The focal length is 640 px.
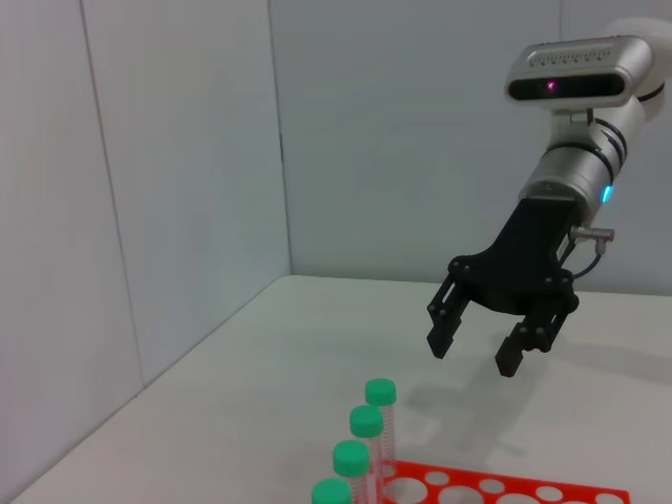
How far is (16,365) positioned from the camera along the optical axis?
1.721 feet

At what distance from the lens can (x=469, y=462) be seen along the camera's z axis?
0.539m

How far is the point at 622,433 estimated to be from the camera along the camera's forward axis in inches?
22.52

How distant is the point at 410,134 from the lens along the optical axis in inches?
35.34

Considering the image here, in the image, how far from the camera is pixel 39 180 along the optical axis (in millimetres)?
532

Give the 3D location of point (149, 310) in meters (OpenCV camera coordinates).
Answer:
(-0.192, 0.059, 0.686)

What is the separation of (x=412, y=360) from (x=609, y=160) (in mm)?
310

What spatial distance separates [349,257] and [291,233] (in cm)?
10.0

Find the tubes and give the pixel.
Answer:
(378, 394)

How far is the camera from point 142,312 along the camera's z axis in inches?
26.55

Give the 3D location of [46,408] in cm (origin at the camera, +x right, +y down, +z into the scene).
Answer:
(-24.4, 13.3, 55.9)

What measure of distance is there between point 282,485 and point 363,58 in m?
0.591

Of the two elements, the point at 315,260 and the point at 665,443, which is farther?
the point at 315,260

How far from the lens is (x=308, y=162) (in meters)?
0.960

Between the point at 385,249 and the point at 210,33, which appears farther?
the point at 385,249

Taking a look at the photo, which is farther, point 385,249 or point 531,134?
point 385,249

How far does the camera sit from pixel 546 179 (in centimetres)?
50.8

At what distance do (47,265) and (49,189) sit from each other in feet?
0.210
